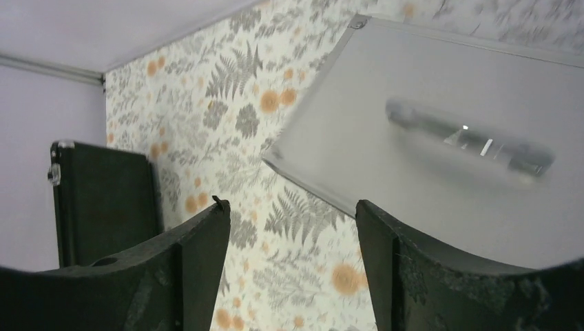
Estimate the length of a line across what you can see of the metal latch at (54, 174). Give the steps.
Real size ~ 3.5 cm
Edge pixels: (54, 163), (54, 185)
Apparent size = 185 - 163 = 22 px
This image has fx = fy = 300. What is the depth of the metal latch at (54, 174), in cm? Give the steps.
Depth = focal length * real size / apparent size = 300 * 3.5 / 22 = 47.7 cm
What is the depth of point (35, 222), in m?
0.78
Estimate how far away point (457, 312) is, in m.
0.06
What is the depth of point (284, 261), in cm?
50.2
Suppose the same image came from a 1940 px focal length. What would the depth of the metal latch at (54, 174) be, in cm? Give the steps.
Depth = focal length * real size / apparent size = 1940 * 3.5 / 22 = 308.6 cm
